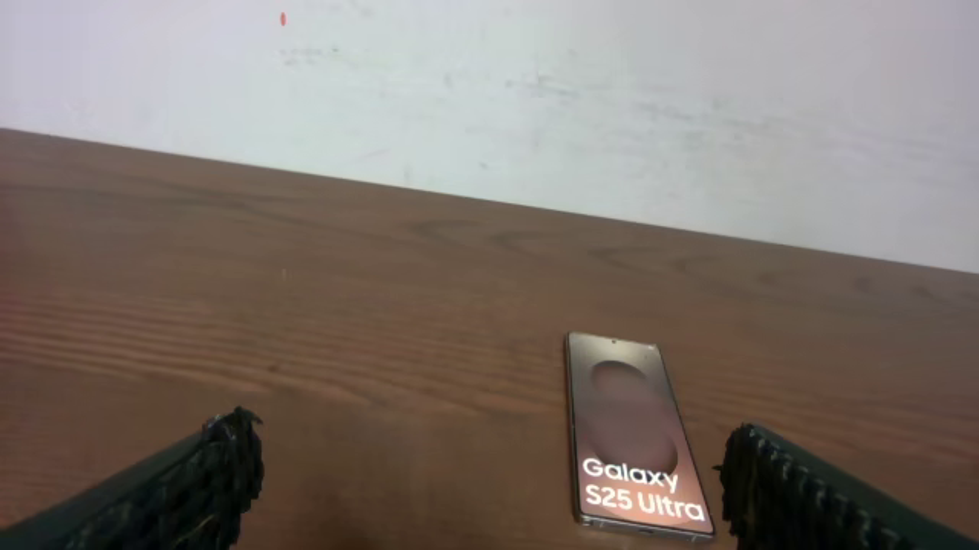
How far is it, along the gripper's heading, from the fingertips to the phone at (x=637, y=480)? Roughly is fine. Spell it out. Fourteen centimetres
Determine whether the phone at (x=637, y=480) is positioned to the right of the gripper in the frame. Yes
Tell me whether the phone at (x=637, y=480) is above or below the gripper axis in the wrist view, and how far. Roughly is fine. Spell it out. Seventeen centimetres down
